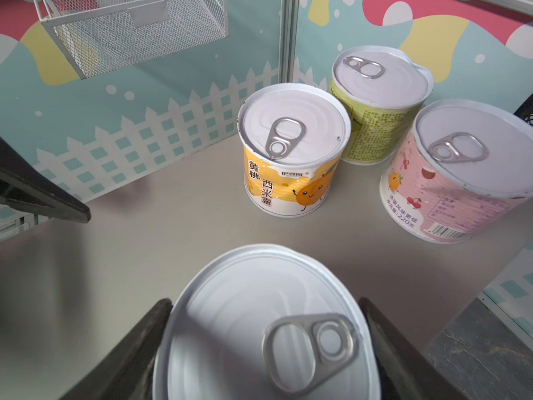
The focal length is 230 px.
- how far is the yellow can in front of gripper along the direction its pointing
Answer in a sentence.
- The along-axis distance from the fingertips to the yellow can works out to 73 mm.
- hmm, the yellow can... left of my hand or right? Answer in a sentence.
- To center on the yellow can, the arm must translate right.
